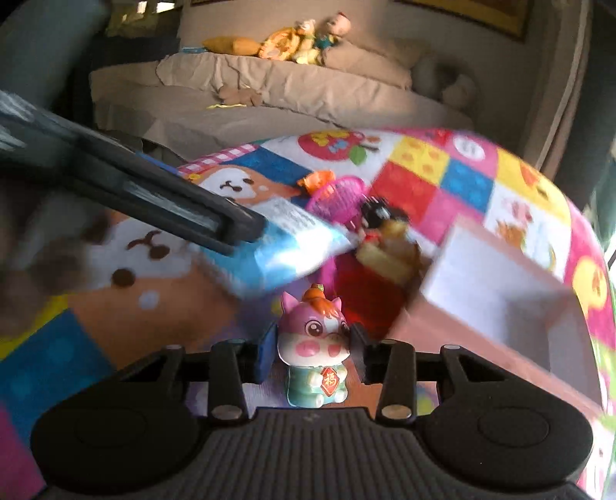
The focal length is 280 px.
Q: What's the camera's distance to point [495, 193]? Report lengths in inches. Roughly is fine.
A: 17 in
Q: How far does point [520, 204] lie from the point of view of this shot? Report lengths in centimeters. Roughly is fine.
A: 43 cm
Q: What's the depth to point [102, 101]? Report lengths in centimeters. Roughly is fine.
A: 134 cm
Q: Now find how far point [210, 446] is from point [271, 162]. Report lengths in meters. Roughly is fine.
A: 0.45 m
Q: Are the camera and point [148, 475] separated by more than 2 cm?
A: Yep
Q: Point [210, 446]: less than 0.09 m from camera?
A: Yep
